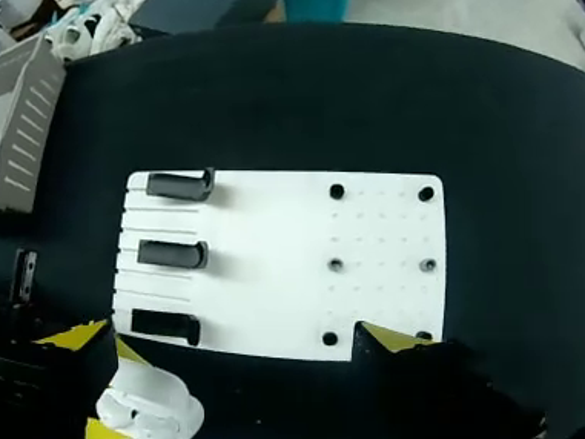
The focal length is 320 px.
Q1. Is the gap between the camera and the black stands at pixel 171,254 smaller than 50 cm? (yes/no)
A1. yes

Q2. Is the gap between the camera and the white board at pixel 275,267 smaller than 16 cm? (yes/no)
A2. no

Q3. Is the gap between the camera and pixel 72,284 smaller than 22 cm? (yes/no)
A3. no

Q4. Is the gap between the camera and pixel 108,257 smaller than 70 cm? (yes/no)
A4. yes

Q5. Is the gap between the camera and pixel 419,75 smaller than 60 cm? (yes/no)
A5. yes

